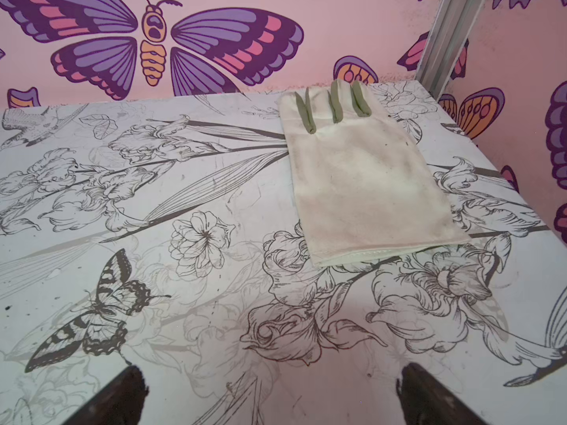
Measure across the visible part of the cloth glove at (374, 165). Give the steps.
Actual size: about 12.9 cm
Endpoints: (293, 182), (422, 156)
Apparent size = sqrt((422 - 293)^2 + (182 - 156)^2) = 132 px
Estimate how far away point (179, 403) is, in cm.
15.7
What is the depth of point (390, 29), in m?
0.373
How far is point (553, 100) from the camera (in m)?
0.262
